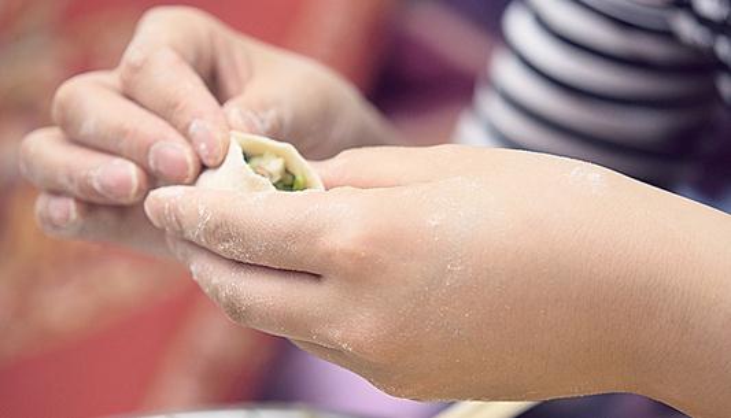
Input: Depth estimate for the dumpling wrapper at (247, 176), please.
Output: 579 mm.
